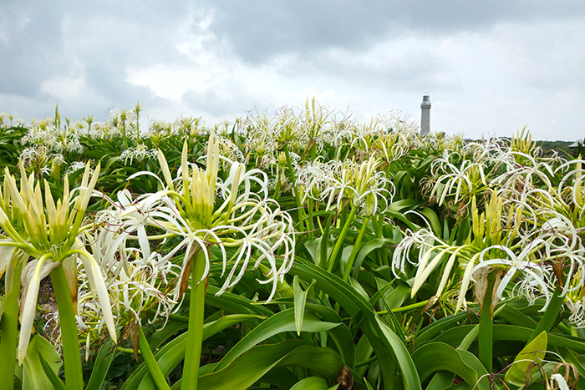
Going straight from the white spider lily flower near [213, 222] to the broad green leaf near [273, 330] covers 344 millimeters.
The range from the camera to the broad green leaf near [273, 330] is 1035 millimeters.
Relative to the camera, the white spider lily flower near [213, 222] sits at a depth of 784 millimeters.
